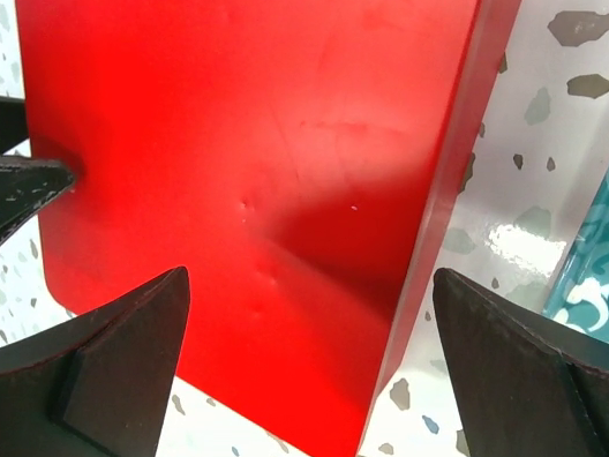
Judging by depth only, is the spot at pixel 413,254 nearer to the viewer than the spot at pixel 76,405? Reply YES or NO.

NO

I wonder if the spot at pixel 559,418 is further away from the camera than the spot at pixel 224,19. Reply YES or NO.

NO

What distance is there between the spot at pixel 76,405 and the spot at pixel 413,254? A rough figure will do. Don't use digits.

ten centimetres

